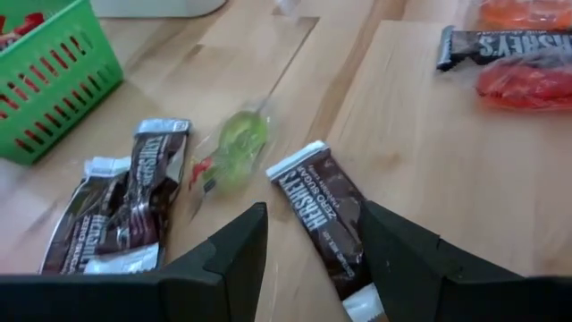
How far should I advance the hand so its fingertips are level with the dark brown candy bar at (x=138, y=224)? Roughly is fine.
1 cm
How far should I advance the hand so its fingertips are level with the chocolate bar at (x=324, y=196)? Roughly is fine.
1 cm
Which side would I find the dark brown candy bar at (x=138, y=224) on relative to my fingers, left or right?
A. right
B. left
B. left
